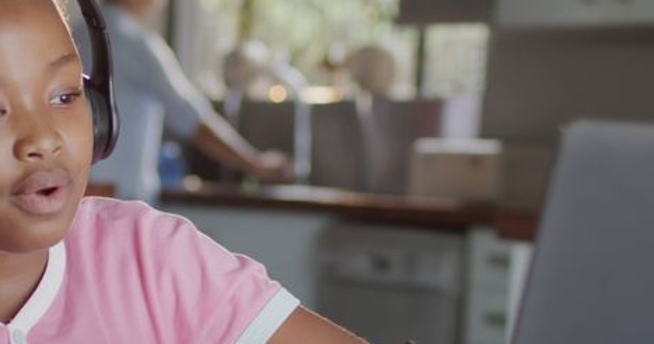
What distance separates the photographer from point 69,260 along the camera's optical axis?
4.77 ft

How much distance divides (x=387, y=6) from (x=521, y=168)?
51.7 inches

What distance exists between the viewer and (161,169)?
562 cm

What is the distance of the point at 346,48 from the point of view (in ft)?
19.4

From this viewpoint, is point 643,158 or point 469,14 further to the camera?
point 469,14

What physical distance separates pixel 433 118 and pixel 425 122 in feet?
0.10

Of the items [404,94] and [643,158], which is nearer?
[643,158]

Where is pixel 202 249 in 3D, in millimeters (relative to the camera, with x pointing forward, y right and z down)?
(1516, -108, 67)

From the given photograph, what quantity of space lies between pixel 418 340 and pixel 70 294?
2.93 metres

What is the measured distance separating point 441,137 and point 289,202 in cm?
87

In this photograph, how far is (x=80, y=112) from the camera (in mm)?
1342

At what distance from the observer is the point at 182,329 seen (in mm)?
1491

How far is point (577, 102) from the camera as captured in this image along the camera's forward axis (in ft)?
16.5

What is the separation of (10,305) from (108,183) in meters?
1.85

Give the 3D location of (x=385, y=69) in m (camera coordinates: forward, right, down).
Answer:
(5.59, 0.19, -0.33)

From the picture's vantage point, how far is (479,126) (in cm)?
539

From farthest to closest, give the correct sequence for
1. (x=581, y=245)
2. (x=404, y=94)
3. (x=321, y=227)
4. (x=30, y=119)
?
(x=404, y=94) → (x=321, y=227) → (x=30, y=119) → (x=581, y=245)

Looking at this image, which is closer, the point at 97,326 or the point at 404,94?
the point at 97,326

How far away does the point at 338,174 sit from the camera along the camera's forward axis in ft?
18.7

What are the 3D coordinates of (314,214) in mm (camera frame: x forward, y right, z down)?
(4747, -34, 116)

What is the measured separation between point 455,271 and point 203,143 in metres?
0.94

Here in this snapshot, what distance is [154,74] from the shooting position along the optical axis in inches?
176

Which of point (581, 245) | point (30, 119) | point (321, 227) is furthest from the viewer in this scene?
point (321, 227)
